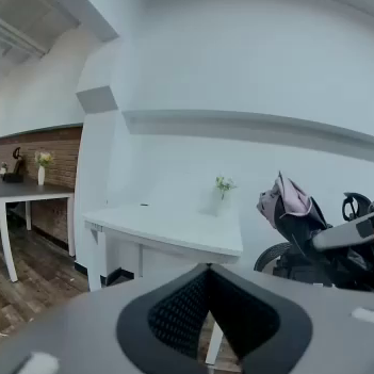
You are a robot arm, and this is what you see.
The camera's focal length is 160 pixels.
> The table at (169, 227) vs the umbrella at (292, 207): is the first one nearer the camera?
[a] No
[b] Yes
a
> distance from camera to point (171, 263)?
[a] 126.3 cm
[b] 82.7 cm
a
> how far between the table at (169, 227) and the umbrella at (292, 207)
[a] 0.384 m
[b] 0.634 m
b
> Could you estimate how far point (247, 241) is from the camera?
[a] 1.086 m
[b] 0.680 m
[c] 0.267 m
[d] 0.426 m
a
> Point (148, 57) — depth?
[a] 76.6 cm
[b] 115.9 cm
b
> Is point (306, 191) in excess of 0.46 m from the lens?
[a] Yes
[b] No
a
